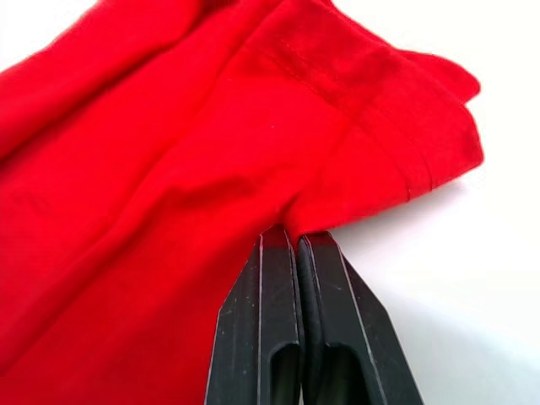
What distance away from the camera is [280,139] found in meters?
0.099

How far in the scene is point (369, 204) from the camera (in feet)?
0.283

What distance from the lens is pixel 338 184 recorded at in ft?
0.295

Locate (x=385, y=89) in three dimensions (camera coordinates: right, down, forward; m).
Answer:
(0.033, -0.032, 0.094)

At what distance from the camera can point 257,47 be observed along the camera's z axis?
0.108 m

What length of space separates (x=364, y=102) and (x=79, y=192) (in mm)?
97

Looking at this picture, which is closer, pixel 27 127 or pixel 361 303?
pixel 361 303

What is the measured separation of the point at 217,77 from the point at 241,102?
0.050 feet

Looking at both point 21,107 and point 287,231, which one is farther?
point 21,107

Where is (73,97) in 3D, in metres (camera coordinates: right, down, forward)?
(-0.074, -0.039, 0.123)

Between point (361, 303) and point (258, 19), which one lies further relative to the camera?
point (258, 19)

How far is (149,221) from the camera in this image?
0.098 m

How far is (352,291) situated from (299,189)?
3.7cm

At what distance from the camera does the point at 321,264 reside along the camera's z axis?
69 mm

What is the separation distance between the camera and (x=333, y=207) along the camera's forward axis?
0.282 feet

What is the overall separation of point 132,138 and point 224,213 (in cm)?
4.6

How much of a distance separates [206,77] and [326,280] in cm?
8.2

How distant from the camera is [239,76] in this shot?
0.110 meters

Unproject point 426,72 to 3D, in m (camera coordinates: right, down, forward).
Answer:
(0.045, -0.036, 0.093)

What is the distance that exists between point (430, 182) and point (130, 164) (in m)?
0.093

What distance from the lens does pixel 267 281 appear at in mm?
66
